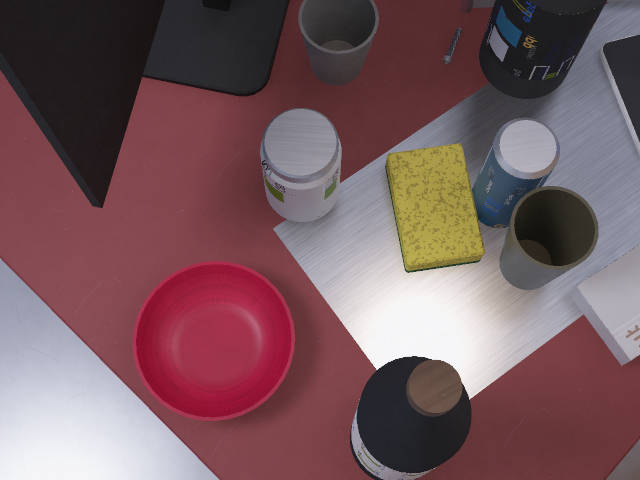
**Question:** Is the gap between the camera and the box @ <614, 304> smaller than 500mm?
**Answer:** No

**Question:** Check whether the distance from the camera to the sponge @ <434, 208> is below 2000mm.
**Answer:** Yes

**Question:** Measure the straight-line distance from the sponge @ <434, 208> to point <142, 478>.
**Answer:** Around 778mm

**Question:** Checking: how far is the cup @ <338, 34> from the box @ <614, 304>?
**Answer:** Around 360mm

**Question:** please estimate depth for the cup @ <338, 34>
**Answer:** Around 922mm

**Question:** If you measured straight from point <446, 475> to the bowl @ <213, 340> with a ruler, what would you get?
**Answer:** Around 232mm

